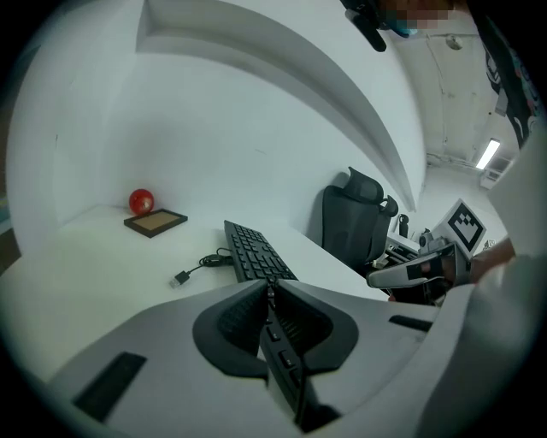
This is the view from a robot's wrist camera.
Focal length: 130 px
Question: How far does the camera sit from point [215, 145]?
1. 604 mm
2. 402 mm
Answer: 2

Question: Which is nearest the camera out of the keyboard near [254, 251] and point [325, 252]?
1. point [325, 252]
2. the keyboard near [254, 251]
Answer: 2

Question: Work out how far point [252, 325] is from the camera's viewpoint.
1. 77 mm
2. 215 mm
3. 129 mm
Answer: 1

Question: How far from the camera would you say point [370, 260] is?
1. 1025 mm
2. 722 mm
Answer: 1

